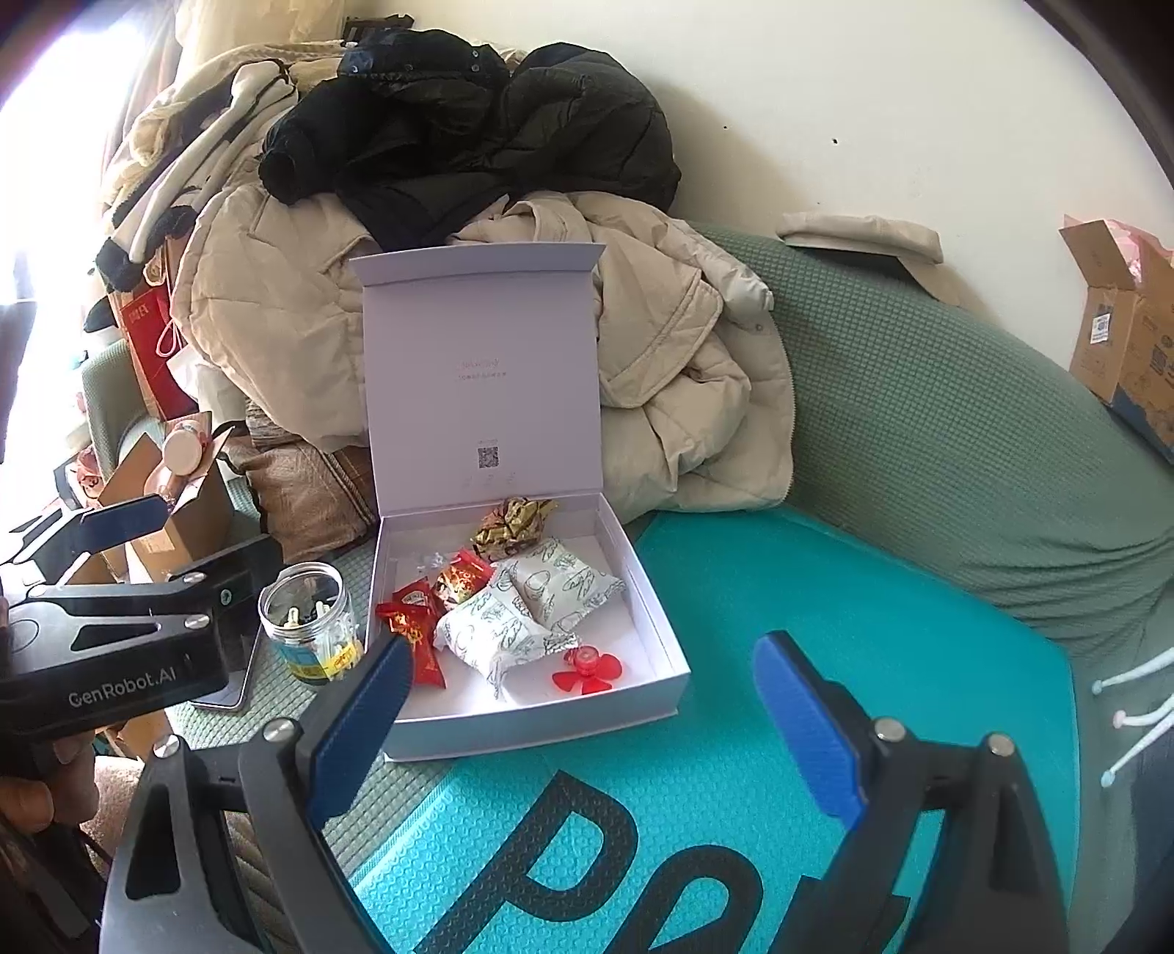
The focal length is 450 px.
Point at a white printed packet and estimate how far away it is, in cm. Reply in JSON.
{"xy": [556, 584], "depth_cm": 36.6}
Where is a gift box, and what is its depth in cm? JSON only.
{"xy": [478, 339], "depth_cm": 39.5}
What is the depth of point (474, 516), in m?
0.435
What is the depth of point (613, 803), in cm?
26.6
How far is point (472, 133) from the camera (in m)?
0.434
